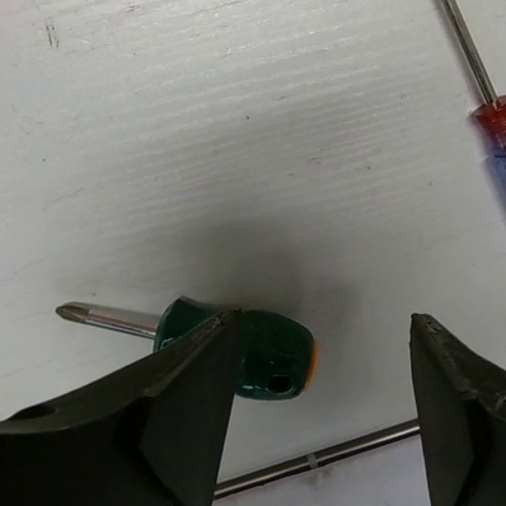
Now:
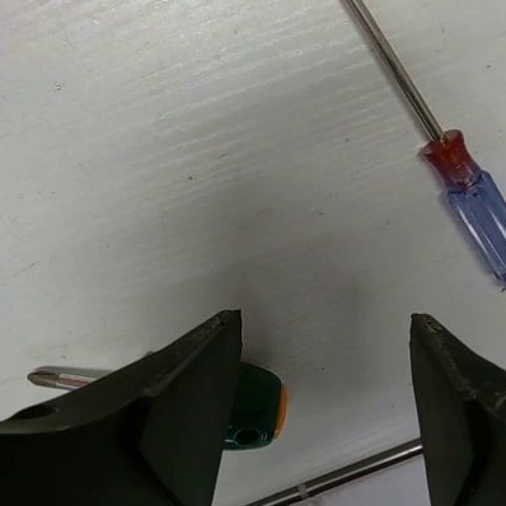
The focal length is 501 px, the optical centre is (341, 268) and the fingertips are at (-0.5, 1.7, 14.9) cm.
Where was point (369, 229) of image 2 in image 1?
[413, 188]
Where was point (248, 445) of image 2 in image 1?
[278, 394]
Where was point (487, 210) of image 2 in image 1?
out of view
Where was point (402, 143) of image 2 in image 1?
[455, 104]
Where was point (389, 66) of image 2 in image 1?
[453, 24]
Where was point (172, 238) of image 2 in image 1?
[220, 177]
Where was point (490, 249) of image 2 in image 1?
out of view
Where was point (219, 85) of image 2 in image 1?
[288, 25]
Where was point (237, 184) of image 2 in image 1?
[292, 129]
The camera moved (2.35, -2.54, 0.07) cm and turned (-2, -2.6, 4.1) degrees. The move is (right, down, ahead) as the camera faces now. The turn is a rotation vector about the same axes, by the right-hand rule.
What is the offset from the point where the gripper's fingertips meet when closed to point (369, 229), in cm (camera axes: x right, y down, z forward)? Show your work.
In image 1: (413, 188)
Lens distortion: small
With the camera's turn undone = (413, 188) rotated by (2, 2.6, -4.1) degrees = (430, 163)
Parallax in y = 163 − 229 = -66 px
Pixels from centre = 163 − 268 = -105 px
Depth = (focal length × move down − pixels from centre × move ahead) ÷ parallax = (501 × (-2.54) − (-105) × 0.07) ÷ (-66) = (-1272.54 − (-7.35)) ÷ (-66) = -1265.19 ÷ (-66) = 19.2 cm
Right of the camera = (x − centre x) × depth ÷ focal length = (369 − 341) × 19.2 ÷ 501 = 1.1 cm
Down from the camera = (y − centre y) × depth ÷ focal length = (229 − 268) × 19.2 ÷ 501 = -1.5 cm
From the fingertips = (right, down, depth) − fingertips = (1.1, -1.5, 19.2) − (-0.5, 1.7, 14.9) = (1.6, -3.2, 4.3) cm
Is that point where the fingertips would close? no
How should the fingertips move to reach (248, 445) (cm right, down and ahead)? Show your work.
In image 1: (278, 394)
Lens distortion: small
With the camera's turn undone = (278, 394) rotated by (2, 2.6, -4.1) degrees = (310, 378)
Parallax in y = 378 − 445 = -67 px
Pixels from centre = 378 − 268 = 110 px
Depth = (focal length × move down − pixels from centre × move ahead) ÷ parallax = (501 × (-2.54) − 110 × 0.07) ÷ (-67) = (-1272.54 − 7.7) ÷ (-67) = -1280.24 ÷ (-67) = 19.1 cm
Right of the camera = (x − centre x) × depth ÷ focal length = (248 − 341) × 19.1 ÷ 501 = -3.5 cm
Down from the camera = (y − centre y) × depth ÷ focal length = (445 − 268) × 19.1 ÷ 501 = 6.7 cm
From the fingertips = (right, down, depth) − fingertips = (-3.5, 6.7, 19.1) − (-0.5, 1.7, 14.9) = (-3.0, 5.0, 4.2) cm
Is that point where the fingertips would close? no
